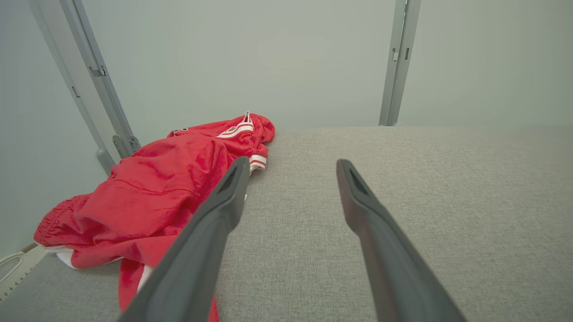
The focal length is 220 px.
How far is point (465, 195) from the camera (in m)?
0.27
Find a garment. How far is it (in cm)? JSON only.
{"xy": [120, 222], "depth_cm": 20.7}
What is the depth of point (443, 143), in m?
0.38
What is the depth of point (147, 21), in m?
0.64
